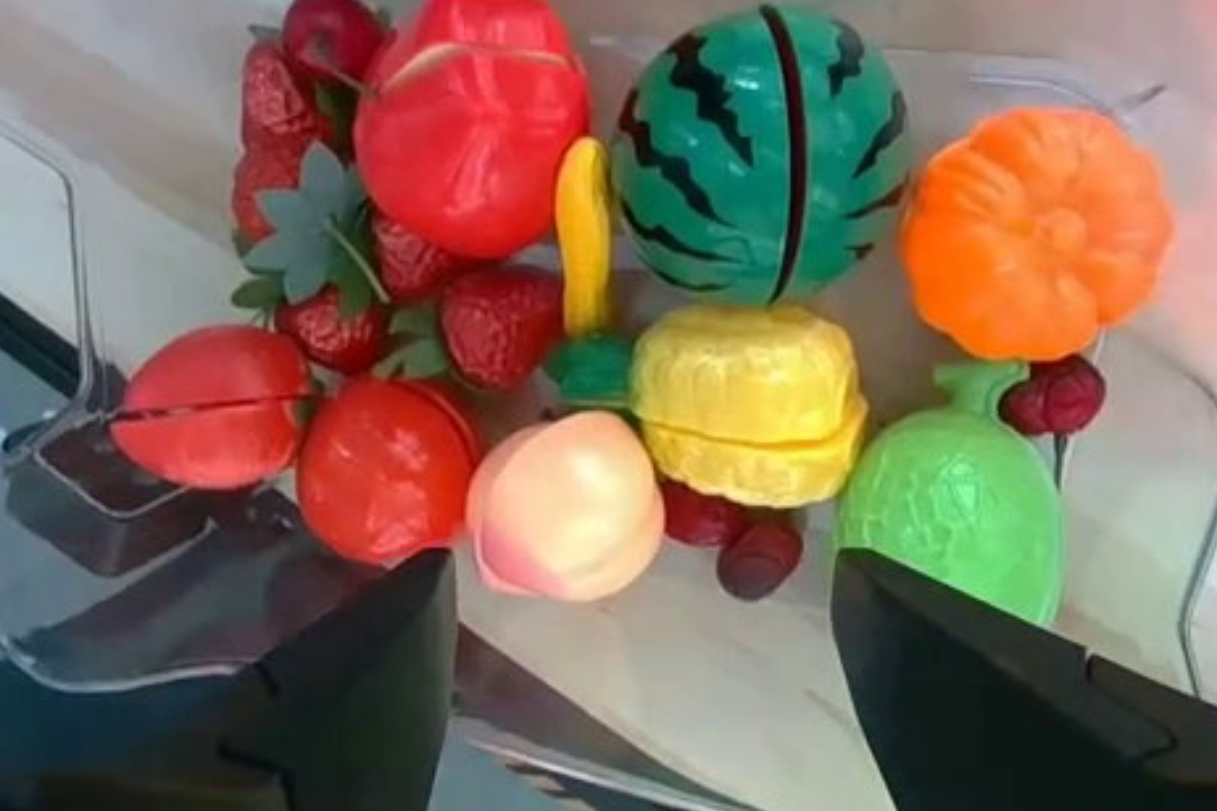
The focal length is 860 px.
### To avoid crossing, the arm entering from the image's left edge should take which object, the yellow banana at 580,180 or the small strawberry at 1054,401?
The yellow banana.

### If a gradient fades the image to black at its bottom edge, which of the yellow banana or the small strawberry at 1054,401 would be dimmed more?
The small strawberry.

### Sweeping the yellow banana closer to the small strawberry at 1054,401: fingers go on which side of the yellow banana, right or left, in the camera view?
Left.

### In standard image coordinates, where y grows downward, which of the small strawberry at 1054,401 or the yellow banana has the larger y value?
The small strawberry.

